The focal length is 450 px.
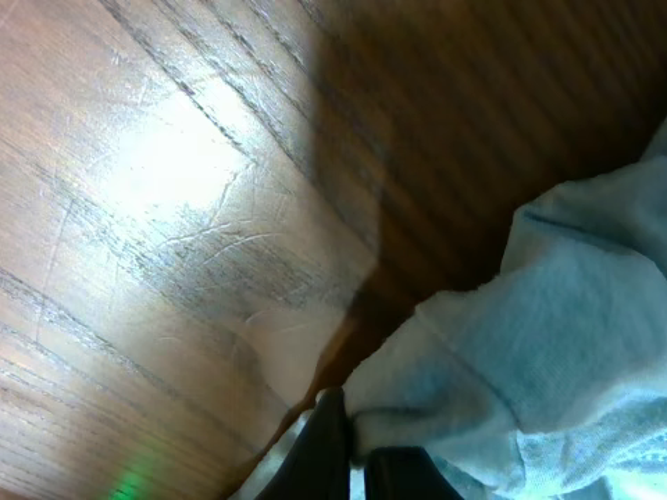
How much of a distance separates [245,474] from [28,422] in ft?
0.246

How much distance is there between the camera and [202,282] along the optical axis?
0.405 ft

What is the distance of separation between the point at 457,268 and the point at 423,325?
0.030 m

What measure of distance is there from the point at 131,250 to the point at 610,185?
116 mm

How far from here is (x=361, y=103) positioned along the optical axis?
98 mm

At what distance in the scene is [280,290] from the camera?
12.4 centimetres

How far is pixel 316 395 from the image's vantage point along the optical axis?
0.146 m

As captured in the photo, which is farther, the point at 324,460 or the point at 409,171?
the point at 409,171

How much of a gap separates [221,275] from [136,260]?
22mm

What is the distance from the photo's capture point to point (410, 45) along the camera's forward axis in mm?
92

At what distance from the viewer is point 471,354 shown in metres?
0.091

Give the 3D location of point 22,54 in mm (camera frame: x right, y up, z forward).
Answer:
(-64, 40, 95)

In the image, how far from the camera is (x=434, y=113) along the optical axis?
3.90 inches

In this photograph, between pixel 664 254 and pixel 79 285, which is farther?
pixel 79 285

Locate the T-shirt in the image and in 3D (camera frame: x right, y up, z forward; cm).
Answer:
[605,346], at (5.6, -2.0, 8.9)

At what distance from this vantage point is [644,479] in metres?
0.136

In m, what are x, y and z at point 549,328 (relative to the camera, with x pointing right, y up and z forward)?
(0.044, -0.016, 0.089)
